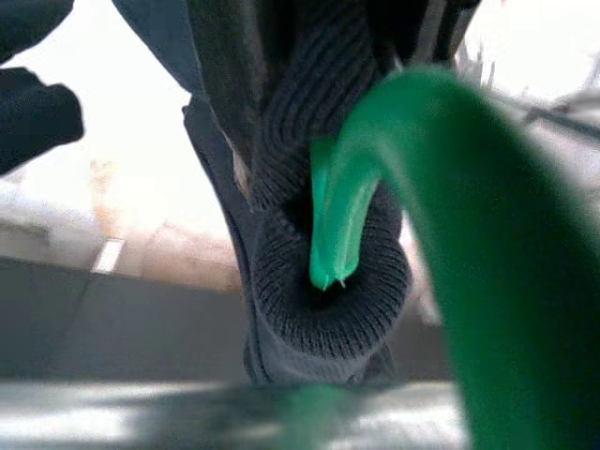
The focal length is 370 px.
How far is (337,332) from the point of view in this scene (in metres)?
0.09

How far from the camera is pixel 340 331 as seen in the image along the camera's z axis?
0.09 metres

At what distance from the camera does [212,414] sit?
11.1cm

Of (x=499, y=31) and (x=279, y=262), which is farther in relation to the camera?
(x=499, y=31)

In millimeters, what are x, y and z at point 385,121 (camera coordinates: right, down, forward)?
(13, -17, 56)

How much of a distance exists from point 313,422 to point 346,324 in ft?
0.11

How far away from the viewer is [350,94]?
68mm

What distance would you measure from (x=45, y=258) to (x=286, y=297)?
43.87 inches

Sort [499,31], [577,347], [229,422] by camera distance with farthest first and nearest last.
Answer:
[499,31] → [229,422] → [577,347]

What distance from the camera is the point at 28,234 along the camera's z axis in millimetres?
933

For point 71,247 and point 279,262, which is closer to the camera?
point 279,262

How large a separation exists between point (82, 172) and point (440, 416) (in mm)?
938

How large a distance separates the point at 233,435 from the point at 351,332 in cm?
4.3

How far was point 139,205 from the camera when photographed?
3.053 ft

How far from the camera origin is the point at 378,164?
61mm

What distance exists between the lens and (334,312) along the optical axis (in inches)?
3.68

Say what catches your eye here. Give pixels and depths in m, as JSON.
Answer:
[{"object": "ribbed black collar", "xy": [380, 291], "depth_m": 0.092}]

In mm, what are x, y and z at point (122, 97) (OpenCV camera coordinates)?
(-375, -288, 778)
